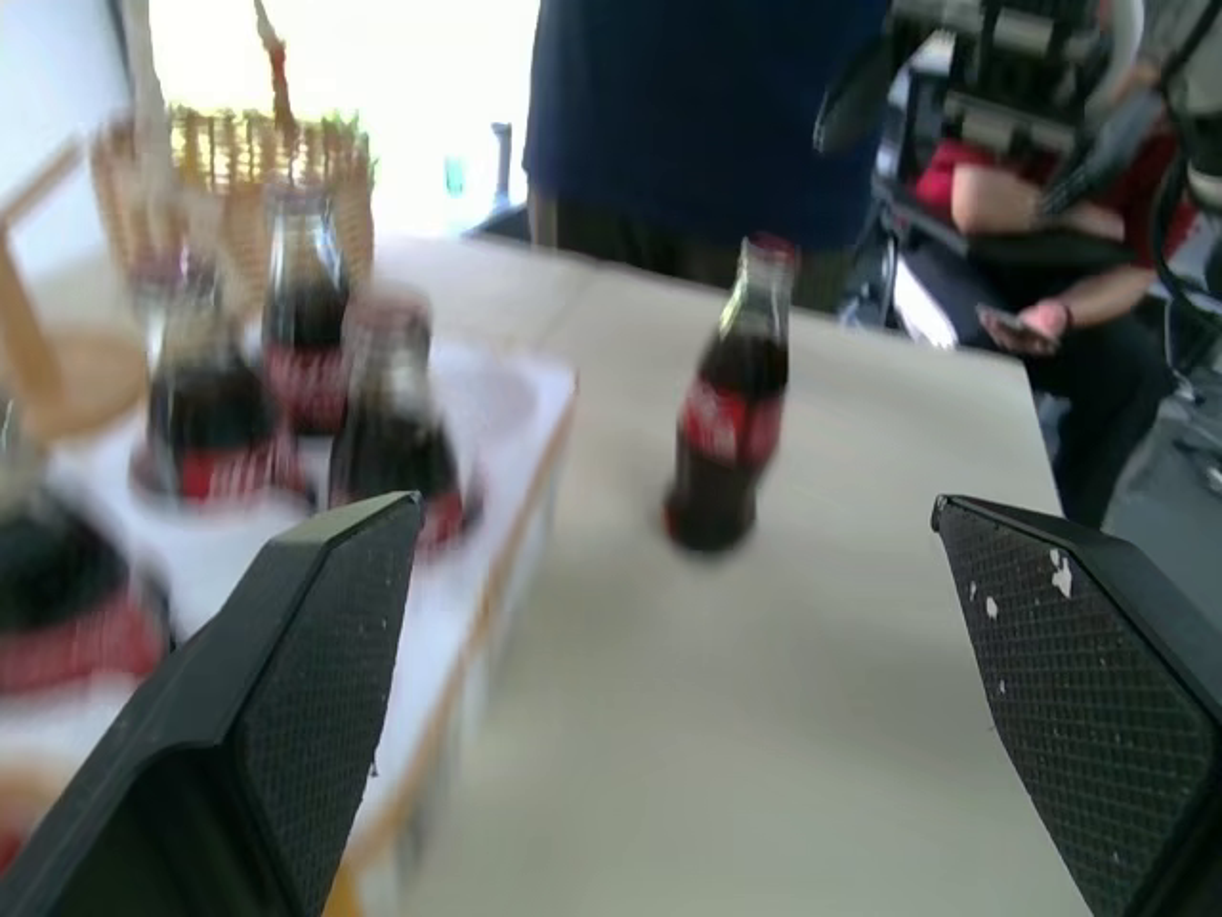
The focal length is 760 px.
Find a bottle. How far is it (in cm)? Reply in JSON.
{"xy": [736, 396], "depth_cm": 36.0}
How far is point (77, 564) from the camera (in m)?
0.212
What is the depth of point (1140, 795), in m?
0.064
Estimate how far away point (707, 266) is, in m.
0.862
